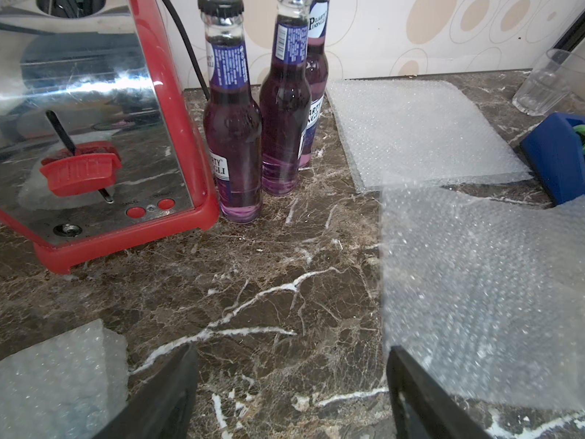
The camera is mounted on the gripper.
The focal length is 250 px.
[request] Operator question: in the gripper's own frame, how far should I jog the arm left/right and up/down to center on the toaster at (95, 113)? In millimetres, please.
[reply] 135 mm to the left and 73 mm up
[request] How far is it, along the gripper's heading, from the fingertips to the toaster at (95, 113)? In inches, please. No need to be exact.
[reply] 5 in
